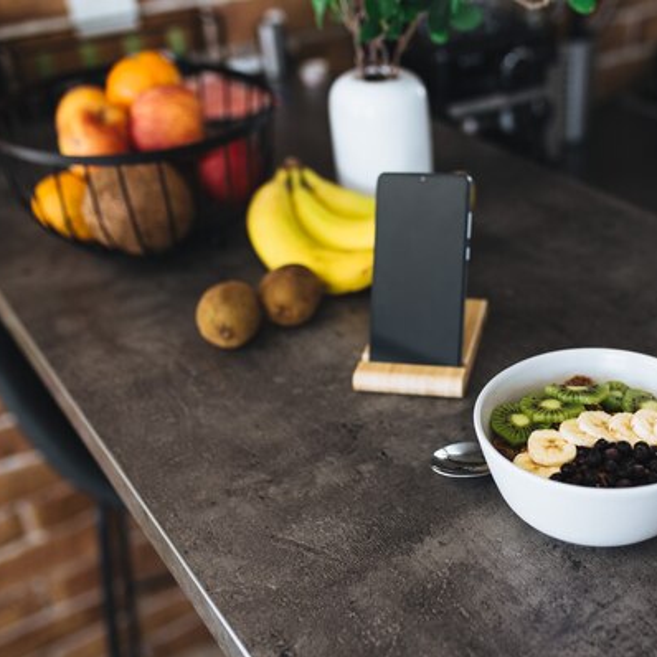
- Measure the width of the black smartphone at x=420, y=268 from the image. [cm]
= 6.8
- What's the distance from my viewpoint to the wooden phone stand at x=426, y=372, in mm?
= 1095
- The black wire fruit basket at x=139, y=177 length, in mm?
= 226
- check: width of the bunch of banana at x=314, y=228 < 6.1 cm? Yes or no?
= No
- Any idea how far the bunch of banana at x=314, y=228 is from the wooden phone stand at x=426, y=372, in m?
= 0.221
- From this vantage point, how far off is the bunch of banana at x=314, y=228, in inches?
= 49.4
